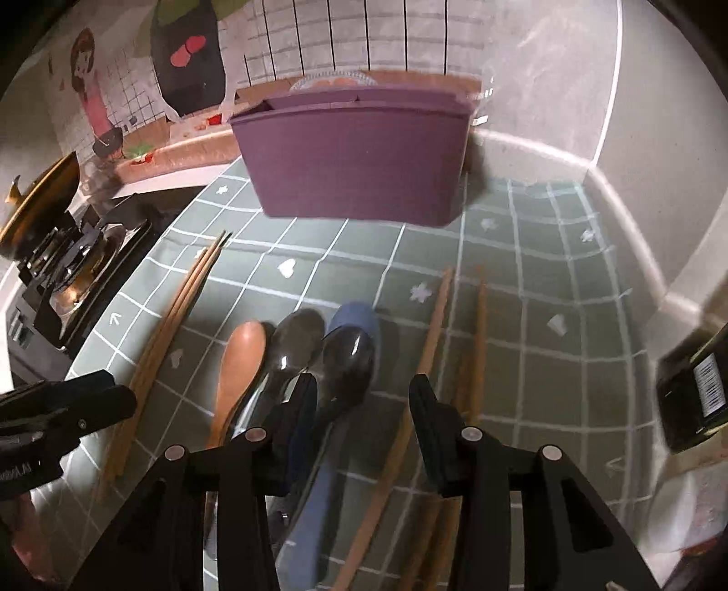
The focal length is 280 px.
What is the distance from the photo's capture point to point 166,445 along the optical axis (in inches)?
5.08

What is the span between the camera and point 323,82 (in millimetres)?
245

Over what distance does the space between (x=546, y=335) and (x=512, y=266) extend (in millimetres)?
63

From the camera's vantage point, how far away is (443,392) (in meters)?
0.144

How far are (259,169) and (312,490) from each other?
0.783 feet

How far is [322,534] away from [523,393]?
13.2cm

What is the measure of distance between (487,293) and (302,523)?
7.07 inches

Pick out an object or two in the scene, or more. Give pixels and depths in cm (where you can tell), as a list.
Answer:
- blue spoon [360, 316]
- dark box [696, 391]
- dark spoon [346, 364]: 14.0 cm

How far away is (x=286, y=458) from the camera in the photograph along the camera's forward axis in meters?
0.071

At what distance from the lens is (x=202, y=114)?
304mm

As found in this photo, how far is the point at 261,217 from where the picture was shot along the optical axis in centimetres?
25.6

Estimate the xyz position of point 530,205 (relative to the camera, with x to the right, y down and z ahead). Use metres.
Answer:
(0.172, -0.107, 0.236)

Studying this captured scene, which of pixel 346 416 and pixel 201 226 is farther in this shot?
pixel 201 226

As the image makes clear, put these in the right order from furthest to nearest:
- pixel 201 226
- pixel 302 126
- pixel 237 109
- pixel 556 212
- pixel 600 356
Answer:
pixel 237 109 > pixel 201 226 > pixel 556 212 > pixel 302 126 > pixel 600 356

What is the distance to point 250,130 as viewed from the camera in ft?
0.571

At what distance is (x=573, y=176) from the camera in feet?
0.733

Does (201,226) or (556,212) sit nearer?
(556,212)

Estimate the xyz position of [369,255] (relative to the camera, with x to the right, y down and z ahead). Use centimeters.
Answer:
(0.5, -4.1, 20.9)
